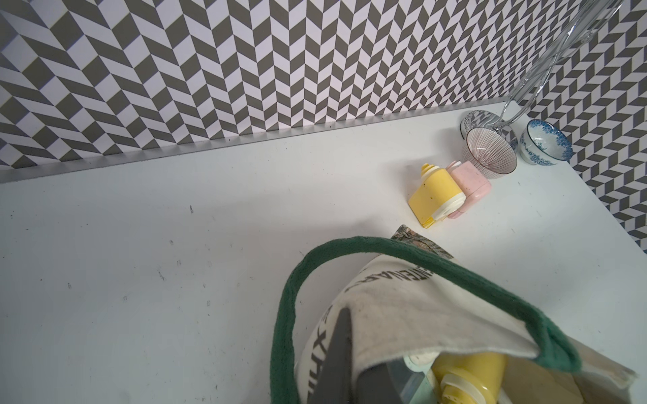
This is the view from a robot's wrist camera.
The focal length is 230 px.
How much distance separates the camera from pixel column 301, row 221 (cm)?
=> 36 cm.
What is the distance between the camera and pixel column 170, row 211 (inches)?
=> 13 in.
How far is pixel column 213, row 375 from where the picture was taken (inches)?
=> 10 in.
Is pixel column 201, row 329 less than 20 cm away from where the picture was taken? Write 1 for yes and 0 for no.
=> 0
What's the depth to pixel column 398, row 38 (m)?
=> 0.41 m.
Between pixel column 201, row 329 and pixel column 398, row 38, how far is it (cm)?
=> 53 cm.
